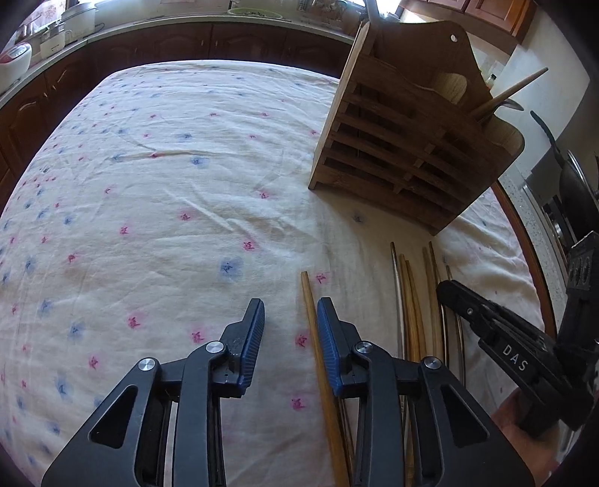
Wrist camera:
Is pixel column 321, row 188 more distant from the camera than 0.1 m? Yes.
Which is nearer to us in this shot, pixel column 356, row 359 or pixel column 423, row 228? Pixel column 356, row 359.
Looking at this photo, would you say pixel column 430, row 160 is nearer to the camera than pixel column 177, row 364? No.
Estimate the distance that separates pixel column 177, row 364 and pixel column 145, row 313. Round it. 0.05 m.
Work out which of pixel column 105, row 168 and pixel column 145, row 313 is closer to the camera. Pixel column 145, row 313.
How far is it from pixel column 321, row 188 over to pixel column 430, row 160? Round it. 0.09 m.
